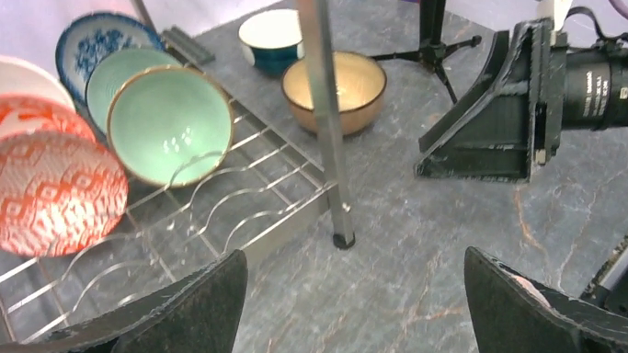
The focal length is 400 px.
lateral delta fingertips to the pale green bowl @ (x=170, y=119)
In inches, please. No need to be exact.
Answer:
8in left, roughly.
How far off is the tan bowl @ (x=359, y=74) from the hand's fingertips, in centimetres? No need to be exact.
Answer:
About 42cm.
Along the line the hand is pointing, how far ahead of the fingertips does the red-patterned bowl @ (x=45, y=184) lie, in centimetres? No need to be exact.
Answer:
18cm along the approach axis.
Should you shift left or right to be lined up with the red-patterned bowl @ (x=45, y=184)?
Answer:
My answer: left.
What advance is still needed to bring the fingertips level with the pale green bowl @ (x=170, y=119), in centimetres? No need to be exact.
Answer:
25cm.
